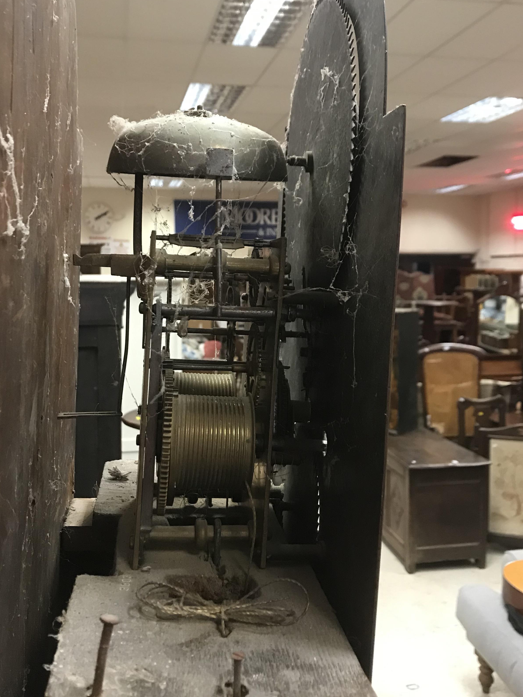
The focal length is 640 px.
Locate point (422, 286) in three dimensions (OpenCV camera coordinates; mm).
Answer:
(2099, -811, 8423)

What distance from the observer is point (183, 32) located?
4000 mm

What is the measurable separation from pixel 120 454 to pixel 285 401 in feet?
4.75

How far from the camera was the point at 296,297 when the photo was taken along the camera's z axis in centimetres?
118

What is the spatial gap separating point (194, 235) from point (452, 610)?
9.04ft

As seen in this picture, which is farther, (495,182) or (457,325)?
(495,182)

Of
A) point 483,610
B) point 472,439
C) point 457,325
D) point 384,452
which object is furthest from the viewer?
point 457,325

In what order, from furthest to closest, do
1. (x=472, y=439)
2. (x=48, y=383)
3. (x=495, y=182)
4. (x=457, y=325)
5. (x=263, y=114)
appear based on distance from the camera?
(x=495, y=182)
(x=457, y=325)
(x=263, y=114)
(x=472, y=439)
(x=48, y=383)

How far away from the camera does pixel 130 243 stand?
6.94 m

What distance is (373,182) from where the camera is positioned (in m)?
1.03

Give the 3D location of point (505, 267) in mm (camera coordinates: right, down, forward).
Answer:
(4391, -1471, 11623)

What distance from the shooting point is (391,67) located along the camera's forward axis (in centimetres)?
475

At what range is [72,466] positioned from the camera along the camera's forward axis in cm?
165

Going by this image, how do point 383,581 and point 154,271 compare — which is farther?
point 383,581

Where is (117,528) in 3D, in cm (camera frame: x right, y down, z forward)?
(-30, 38, 136)

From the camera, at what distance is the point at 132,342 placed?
359cm

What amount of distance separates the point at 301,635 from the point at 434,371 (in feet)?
12.5

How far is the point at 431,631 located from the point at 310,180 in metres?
2.49

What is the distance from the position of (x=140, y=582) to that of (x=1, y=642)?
0.78 ft

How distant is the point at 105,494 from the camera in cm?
148

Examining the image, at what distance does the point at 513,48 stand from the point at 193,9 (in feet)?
7.25

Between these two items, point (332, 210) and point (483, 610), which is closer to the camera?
point (332, 210)

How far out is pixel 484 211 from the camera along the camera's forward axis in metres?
12.2
